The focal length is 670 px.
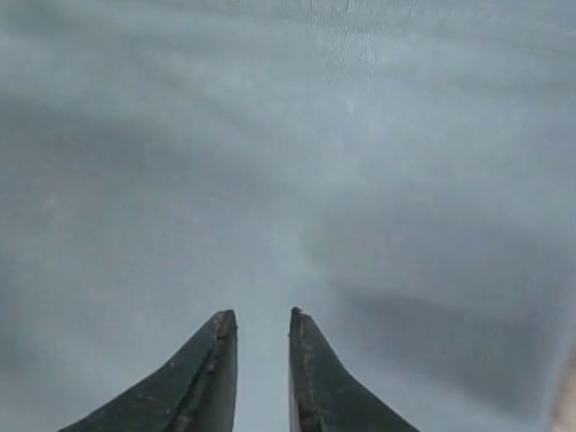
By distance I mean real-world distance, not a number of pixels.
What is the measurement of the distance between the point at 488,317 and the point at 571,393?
0.032 metres

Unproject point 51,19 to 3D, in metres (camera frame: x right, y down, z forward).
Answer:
(-0.066, -0.055, 0.187)

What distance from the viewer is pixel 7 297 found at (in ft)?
0.711

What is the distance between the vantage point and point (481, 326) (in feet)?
0.581

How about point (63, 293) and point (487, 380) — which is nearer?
point (487, 380)

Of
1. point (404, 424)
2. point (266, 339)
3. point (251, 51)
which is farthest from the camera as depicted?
point (266, 339)

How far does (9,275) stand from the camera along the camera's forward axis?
0.703 feet

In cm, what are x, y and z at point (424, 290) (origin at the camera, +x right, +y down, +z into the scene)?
(3.7, 2.0, 17.9)

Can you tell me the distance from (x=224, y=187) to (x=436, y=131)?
0.196ft

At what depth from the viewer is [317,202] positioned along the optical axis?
0.594 feet

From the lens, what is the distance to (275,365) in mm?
197

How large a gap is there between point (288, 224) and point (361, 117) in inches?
1.42

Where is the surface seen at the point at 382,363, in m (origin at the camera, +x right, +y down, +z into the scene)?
(0.027, 0.042, 0.186)

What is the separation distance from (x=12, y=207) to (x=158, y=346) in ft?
0.207

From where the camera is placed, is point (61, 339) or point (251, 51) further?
point (61, 339)

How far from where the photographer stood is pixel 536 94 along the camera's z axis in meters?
0.158

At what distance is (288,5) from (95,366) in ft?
0.419

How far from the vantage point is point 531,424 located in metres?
0.180

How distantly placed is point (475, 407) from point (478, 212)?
56 millimetres

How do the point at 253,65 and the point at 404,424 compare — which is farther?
the point at 253,65

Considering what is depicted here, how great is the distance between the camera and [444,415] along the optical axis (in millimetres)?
185

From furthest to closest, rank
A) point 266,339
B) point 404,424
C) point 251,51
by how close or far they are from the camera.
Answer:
point 266,339, point 251,51, point 404,424

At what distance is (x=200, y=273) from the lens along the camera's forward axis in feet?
0.644
